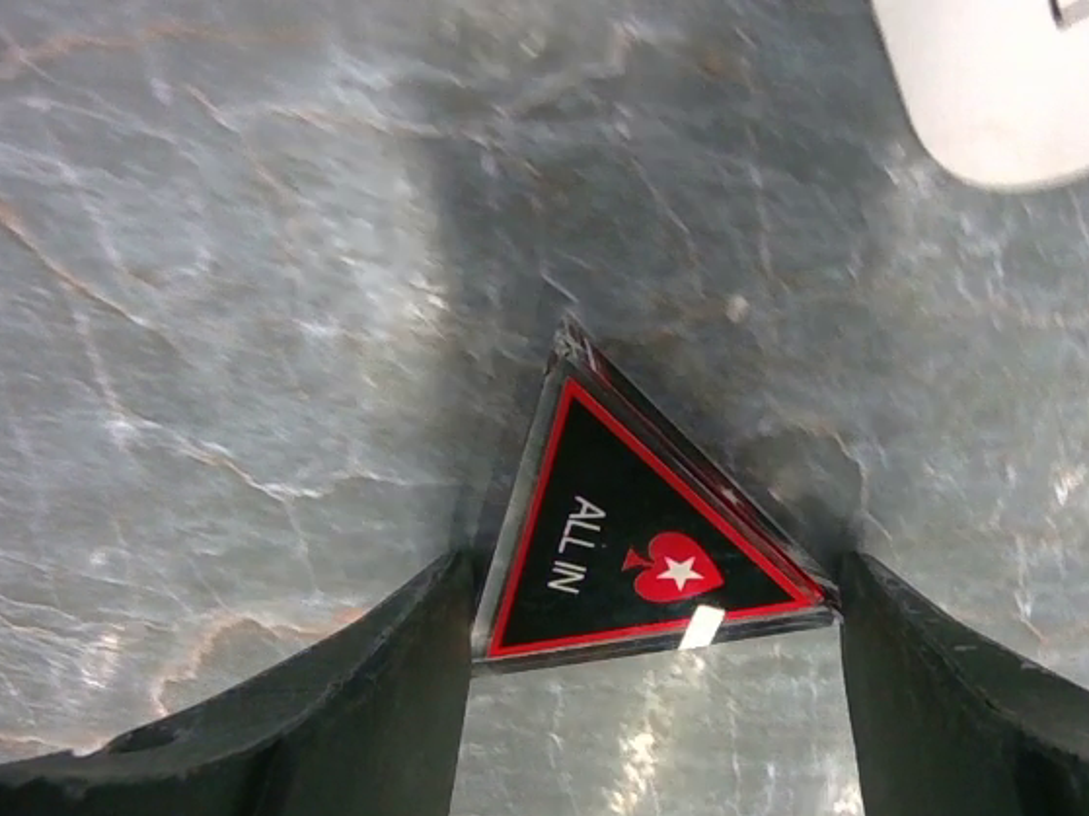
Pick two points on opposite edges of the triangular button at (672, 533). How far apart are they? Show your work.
Physical span ~ 5.6 cm
Endpoints: (516, 488), (823, 577)
Span in the image = sqrt((823 - 516)**2 + (577 - 488)**2) = 320 px
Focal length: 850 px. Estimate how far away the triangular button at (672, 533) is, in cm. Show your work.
Depth = focal length * physical span / span in the image = 850 * 5.6 / 320 = 14.9 cm
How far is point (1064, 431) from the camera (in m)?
0.135
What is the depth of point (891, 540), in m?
0.147
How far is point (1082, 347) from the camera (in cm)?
12.7
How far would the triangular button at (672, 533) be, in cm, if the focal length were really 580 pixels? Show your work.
Depth = focal length * physical span / span in the image = 580 * 5.6 / 320 = 10.2 cm
